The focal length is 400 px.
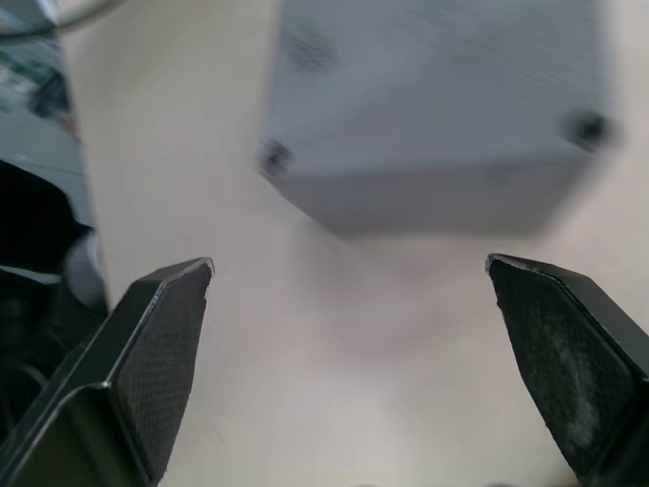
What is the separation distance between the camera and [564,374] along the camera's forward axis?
0.069m

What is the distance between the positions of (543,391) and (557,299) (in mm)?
19

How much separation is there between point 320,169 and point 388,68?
31 mm

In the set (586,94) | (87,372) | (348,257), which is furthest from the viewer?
(348,257)

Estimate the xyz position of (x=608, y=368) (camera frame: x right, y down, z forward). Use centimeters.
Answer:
(4.3, 2.0, 5.9)

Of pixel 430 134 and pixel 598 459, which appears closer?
pixel 598 459

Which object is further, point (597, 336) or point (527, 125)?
point (527, 125)

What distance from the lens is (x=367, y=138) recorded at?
100 mm

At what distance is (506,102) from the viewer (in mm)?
89

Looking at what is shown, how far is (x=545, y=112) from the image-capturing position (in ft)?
0.283

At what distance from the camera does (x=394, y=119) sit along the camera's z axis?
98 mm

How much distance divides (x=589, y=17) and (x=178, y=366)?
0.114 meters

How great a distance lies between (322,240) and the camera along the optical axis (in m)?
0.152

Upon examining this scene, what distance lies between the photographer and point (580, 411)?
0.064m

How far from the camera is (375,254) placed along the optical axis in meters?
0.142

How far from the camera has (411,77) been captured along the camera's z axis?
0.324 ft

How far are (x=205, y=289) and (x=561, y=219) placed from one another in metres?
0.107

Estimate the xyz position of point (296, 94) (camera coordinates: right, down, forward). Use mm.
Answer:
(-8, -41, 112)

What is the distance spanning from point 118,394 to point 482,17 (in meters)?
0.109

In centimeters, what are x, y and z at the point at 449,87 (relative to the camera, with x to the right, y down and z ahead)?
(3.0, -3.6, 9.5)

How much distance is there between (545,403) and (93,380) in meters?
0.078

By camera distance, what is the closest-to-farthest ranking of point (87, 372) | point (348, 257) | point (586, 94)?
point (87, 372)
point (586, 94)
point (348, 257)

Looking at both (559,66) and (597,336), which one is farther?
(559,66)
